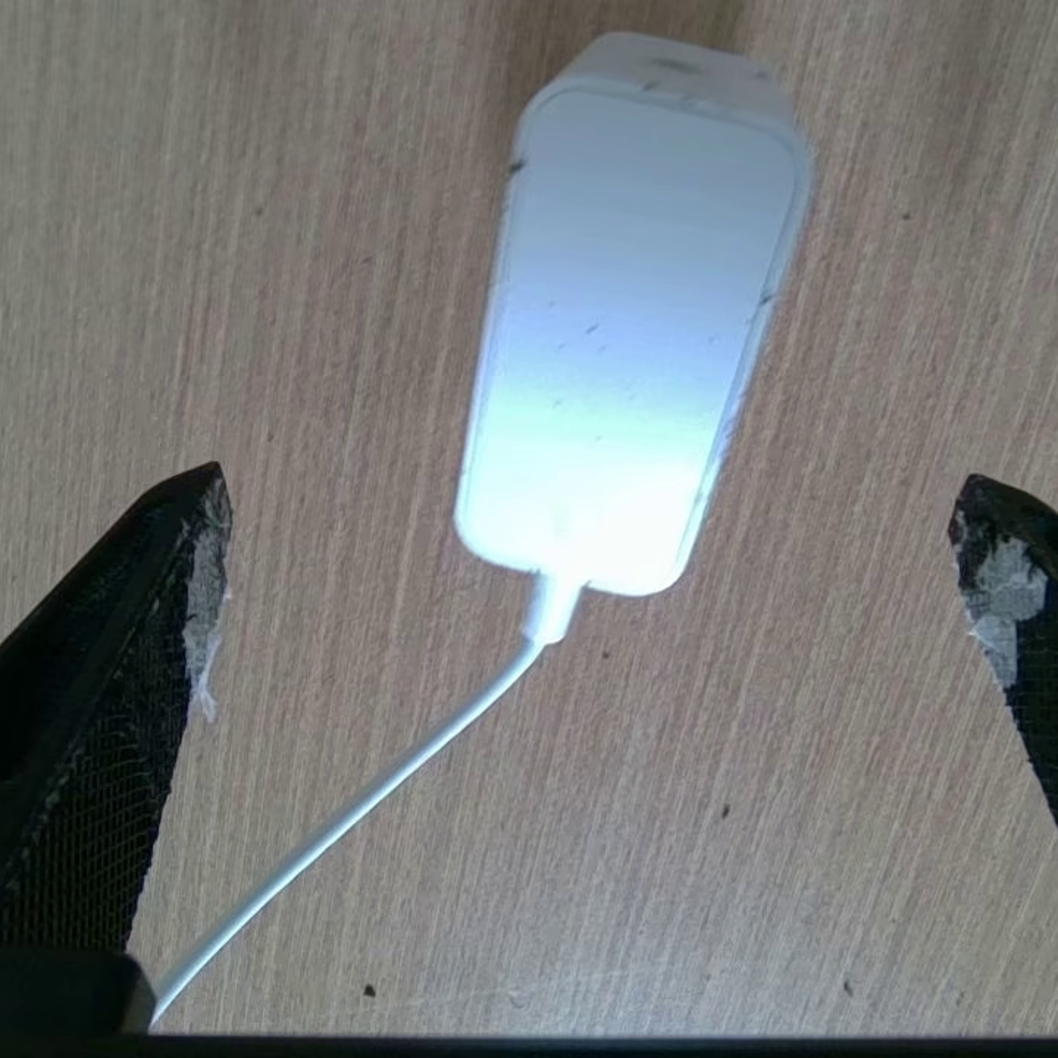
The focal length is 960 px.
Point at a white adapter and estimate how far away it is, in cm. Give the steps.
Location: (659, 193)
Edge pixels: (492, 291), (758, 346)
Span in pixels = √((758 - 492)² + (346 - 291)²) = 272 px
Actual span ≈ 2.9 cm
Distance = focal length · actual span / span in pixels = 960 · 2.9 / 272 = 10.2 cm
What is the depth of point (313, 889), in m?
0.186
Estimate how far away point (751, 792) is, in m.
0.173
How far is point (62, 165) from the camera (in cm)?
16.7
